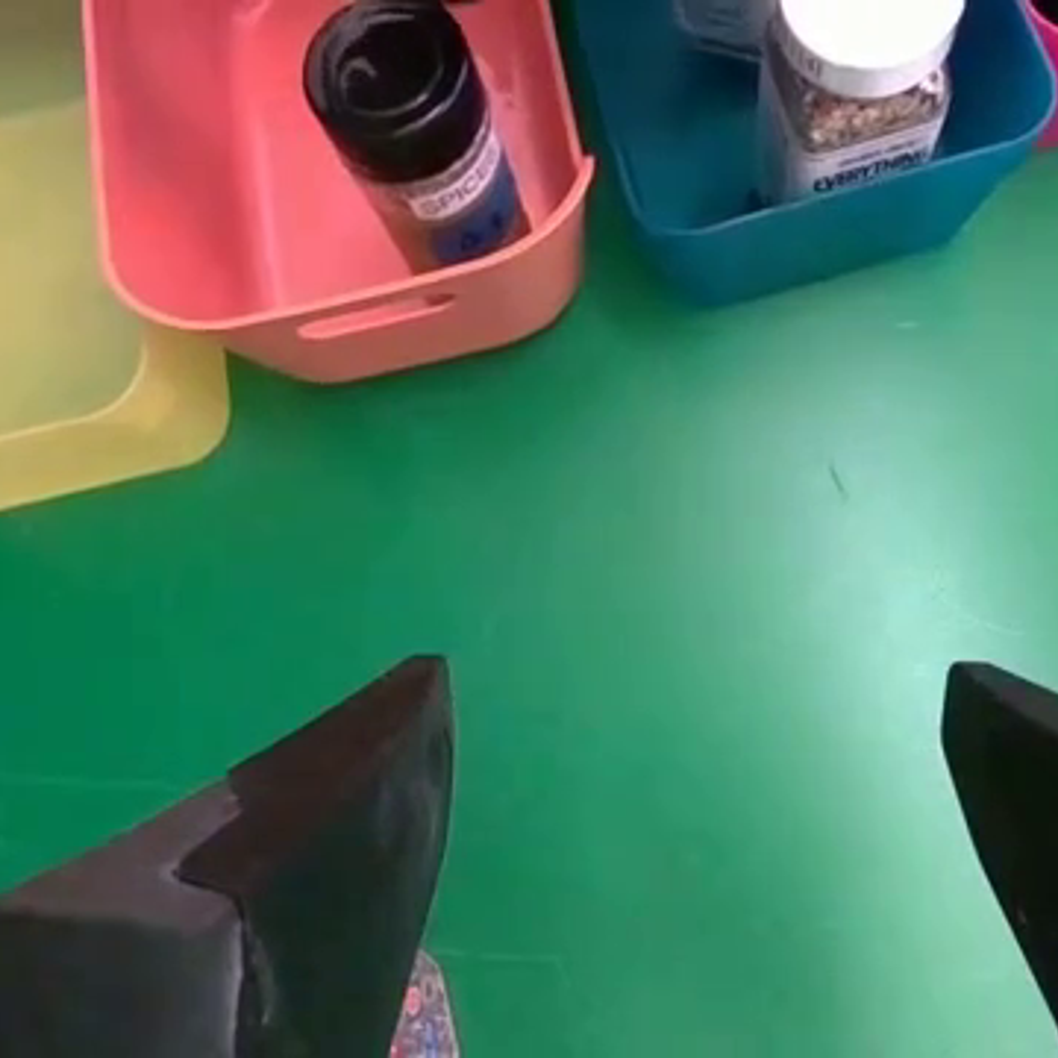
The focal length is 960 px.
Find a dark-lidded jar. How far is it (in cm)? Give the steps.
Location: (389, 72)
Opposite edges: (341, 156), (485, 105)
Size in the image = sqrt((485 - 341)^2 + (156 - 105)^2) = 153 px
Actual size: about 4.0 cm
Depth = focal length * actual size / size in the image = 960 * 4.0 / 153 = 25.1 cm
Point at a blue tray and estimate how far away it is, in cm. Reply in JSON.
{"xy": [736, 251], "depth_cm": 29.1}
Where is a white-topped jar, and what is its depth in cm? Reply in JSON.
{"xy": [853, 69], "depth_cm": 23.4}
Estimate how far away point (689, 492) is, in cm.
32.4
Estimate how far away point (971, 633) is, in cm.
30.4
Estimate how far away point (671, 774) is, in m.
0.30
